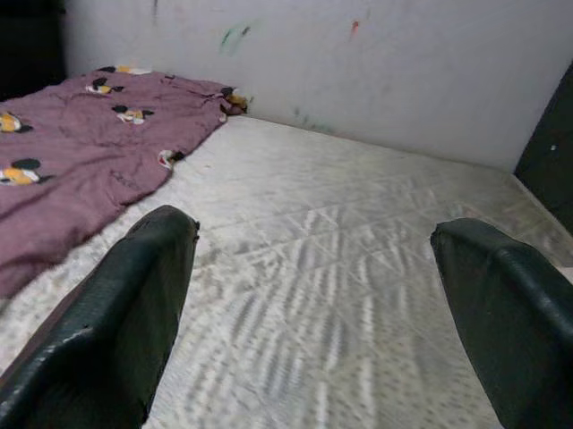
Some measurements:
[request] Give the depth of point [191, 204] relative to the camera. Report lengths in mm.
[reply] Around 815 millimetres.
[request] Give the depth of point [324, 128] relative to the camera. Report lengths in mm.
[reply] Around 1386 millimetres.
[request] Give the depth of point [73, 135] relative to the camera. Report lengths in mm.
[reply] Around 976 millimetres.
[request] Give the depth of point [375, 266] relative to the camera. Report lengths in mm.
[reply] Around 727 millimetres.
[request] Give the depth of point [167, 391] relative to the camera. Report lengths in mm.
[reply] Around 447 millimetres.
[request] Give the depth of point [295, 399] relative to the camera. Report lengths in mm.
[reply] Around 463 millimetres.
